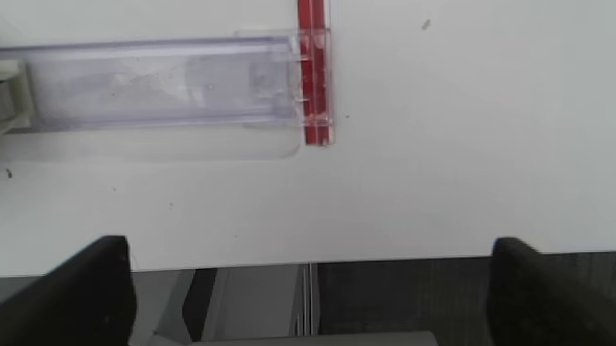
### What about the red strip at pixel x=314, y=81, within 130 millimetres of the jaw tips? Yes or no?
Yes.

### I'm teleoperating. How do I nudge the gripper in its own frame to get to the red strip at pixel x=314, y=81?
Right by 2 millimetres, up by 20 millimetres, forward by 97 millimetres.

